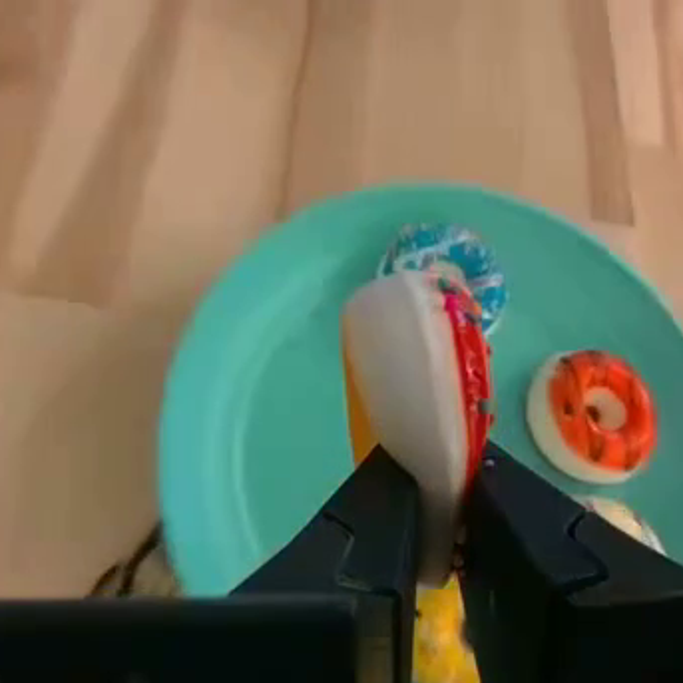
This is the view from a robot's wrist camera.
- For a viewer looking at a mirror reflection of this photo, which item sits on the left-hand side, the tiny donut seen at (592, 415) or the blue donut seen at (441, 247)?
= the tiny donut
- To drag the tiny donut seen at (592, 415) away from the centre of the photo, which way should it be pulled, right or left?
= right
